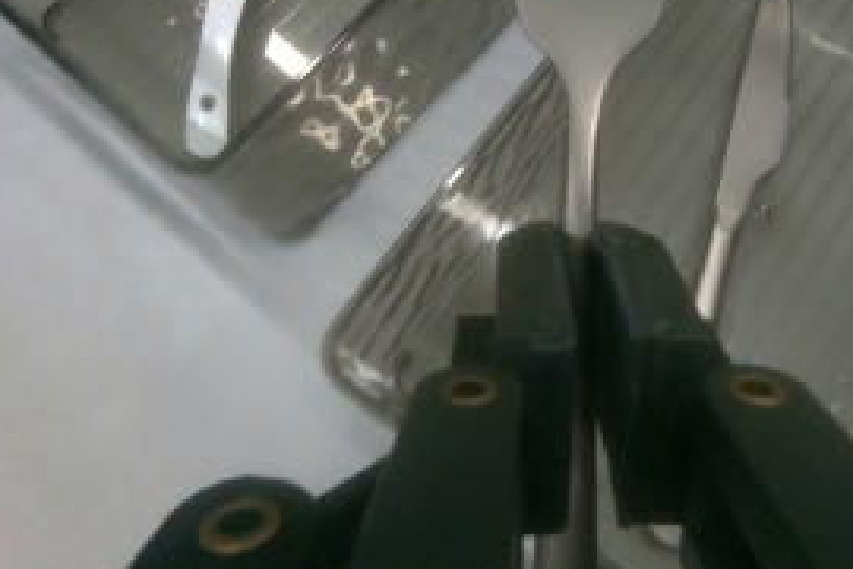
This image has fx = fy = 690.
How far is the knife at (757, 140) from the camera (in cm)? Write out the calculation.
True size ≈ 1.9 cm
Opposite edges: (732, 135), (781, 145)
Apparent size = √((781 - 732)² + (145 - 135)²) = 50 px
Depth = focal length · true size / apparent size = 690 · 1.9 / 50 = 26.2 cm
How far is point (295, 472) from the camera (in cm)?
23.0
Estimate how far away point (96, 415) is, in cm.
23.6
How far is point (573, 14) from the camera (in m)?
0.089
